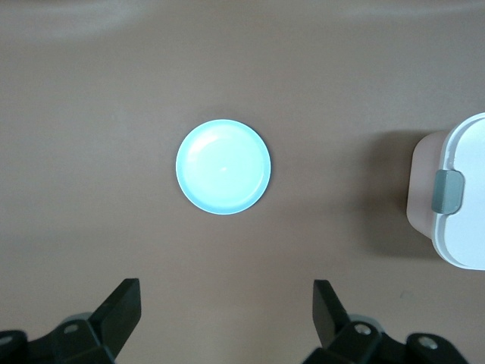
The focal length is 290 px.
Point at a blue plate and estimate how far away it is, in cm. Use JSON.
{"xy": [223, 166], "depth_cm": 58.2}
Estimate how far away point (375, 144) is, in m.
0.576
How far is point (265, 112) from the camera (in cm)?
57.5
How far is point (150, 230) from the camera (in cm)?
61.3
